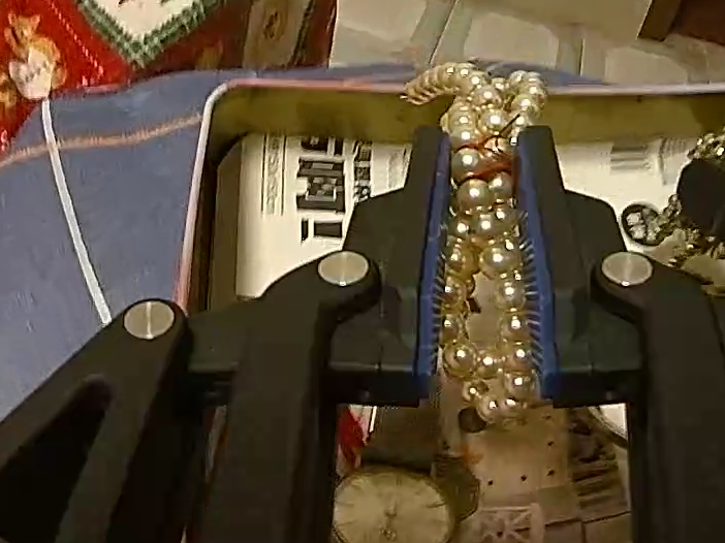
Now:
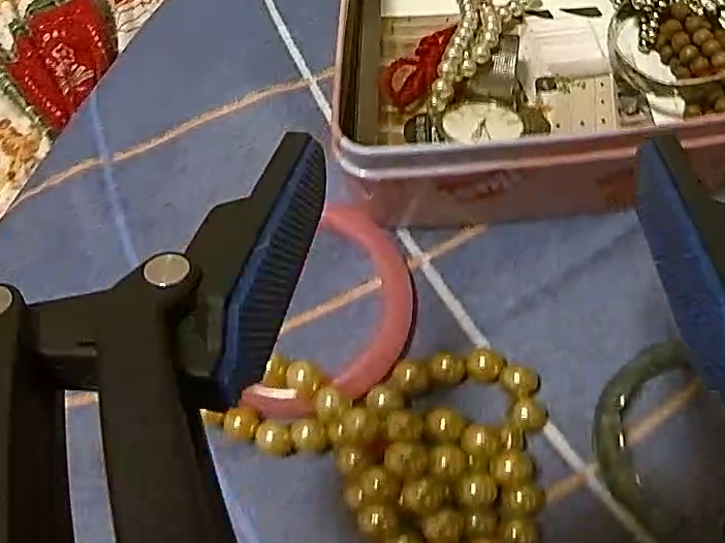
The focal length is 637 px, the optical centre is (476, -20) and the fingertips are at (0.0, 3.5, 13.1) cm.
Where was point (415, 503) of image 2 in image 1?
out of view
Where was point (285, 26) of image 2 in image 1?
[99, 285]
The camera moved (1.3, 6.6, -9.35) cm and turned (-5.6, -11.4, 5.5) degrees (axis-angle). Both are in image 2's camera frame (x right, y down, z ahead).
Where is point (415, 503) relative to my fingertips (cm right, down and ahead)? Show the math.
In image 1: out of view, so can't triangulate
Depth: about 11.7 cm
Right of the camera: about -1.5 cm
Down from the camera: about 12.9 cm
From the fingertips = (right, down, depth) - fingertips = (-1.5, 12.9, 11.7) - (0.0, 3.5, 13.1) = (-1.5, 9.4, -1.4) cm
If I closed now, would that point be between the fingertips? no
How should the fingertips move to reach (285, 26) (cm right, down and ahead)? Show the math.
In image 1: (99, 285)
Lens distortion: too large to triangulate
Depth: about 26.8 cm
Right of the camera: about -8.3 cm
Down from the camera: about 2.0 cm
From the fingertips = (right, down, depth) - fingertips = (-8.3, 2.0, 26.8) - (0.0, 3.5, 13.1) = (-8.3, -1.5, 13.7) cm
If I closed now, would that point be between the fingertips? no
